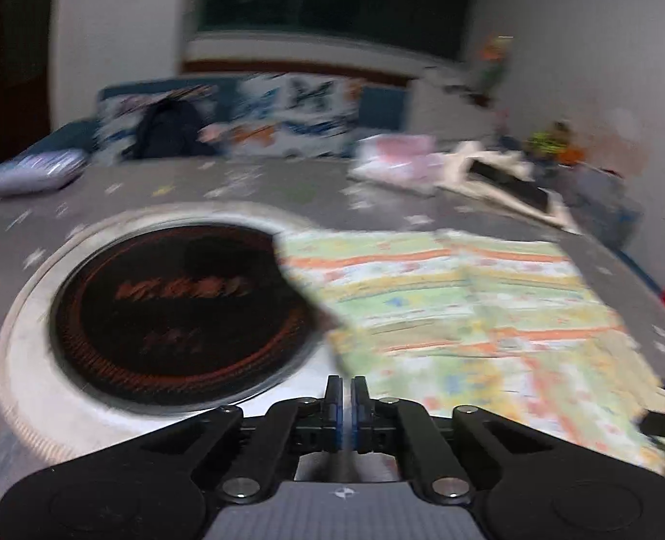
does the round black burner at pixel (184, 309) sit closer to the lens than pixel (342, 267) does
yes
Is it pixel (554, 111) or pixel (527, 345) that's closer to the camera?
pixel (527, 345)
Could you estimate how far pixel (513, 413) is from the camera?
177 millimeters
